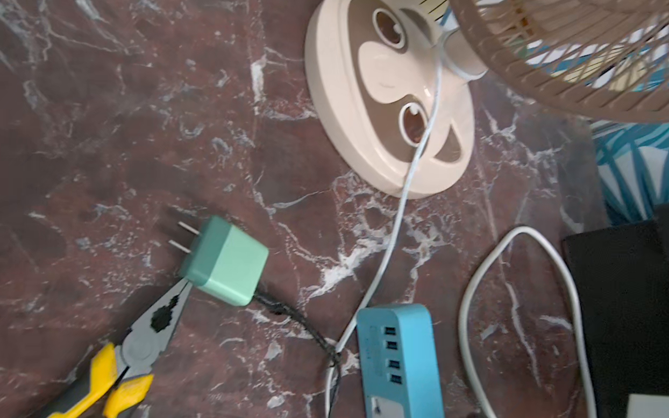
Question: Say which is more distant from the camera: the surface at (372, 215) or the surface at (0, 396).
Answer: surface at (372, 215)

Question: Could you estimate how far the surface at (643, 37) is from the camera in millimeters?
Answer: 221

Question: Of the surface at (348, 96) and the surface at (19, 245), which is a longer way from the camera?
Answer: surface at (348, 96)

Question: Determine whether the surface at (564, 369) is positioned at a distance of less than 340 mm from the camera.
Answer: No

Question: Is the surface at (296, 369) less than 600 mm from the camera?
Answer: Yes

